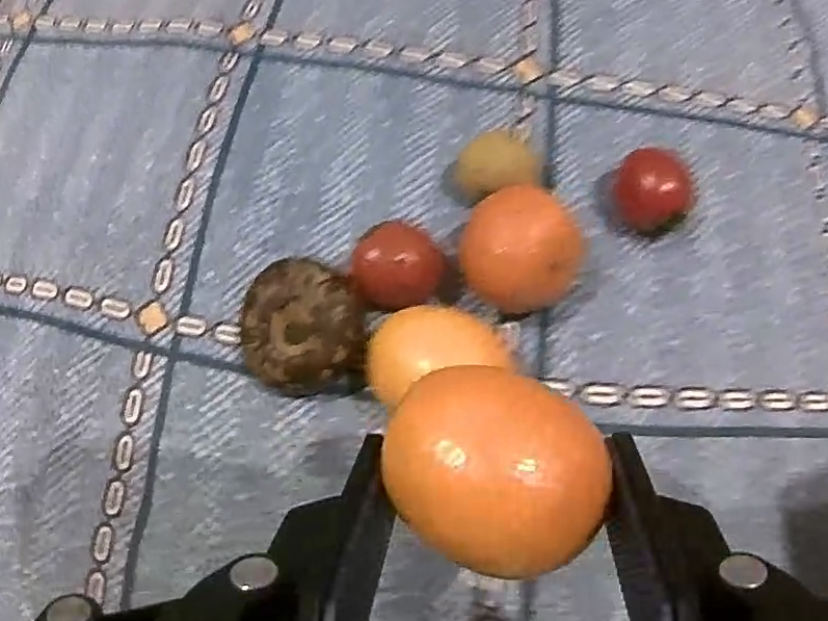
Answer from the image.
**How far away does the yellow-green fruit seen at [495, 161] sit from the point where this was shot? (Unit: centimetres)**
22 cm

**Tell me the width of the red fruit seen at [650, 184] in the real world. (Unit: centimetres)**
3 cm

